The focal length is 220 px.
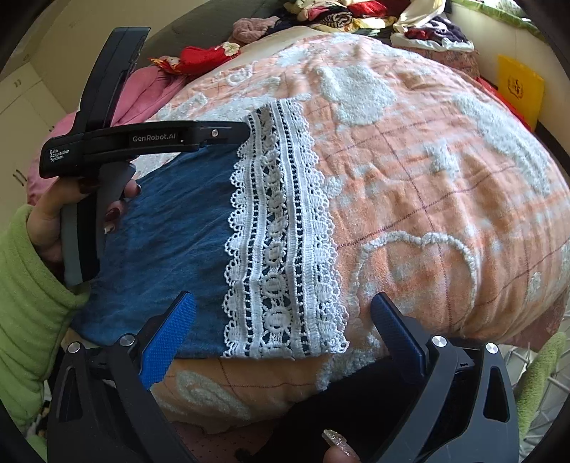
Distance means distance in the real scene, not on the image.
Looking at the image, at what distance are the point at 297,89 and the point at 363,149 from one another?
0.501 feet

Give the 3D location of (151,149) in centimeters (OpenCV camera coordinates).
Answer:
(-8.2, -5.3, 11.2)

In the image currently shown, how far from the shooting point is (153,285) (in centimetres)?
16.0

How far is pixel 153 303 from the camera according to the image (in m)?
0.152

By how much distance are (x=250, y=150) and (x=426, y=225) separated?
0.482ft

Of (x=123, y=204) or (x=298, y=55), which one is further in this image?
(x=298, y=55)

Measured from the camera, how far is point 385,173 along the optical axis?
0.135 m

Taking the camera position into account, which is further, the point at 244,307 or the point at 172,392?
the point at 172,392

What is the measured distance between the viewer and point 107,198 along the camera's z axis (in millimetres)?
129

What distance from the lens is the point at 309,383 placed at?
11.2 centimetres

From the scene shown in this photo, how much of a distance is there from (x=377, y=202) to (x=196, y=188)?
6.05 inches

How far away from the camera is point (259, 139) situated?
6.85 inches

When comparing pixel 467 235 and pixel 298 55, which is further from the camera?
pixel 298 55

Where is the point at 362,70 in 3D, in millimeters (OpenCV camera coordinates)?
(107, -221, 220)

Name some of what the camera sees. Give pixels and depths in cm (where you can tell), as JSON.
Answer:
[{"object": "peach bedspread", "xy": [445, 199], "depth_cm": 11.1}, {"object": "pink quilt", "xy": [142, 95], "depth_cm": 72.0}, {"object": "green fleece sleeve", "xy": [25, 303]}]

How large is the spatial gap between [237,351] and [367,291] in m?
0.078

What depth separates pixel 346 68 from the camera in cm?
23.7

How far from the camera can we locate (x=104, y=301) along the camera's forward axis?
0.181m
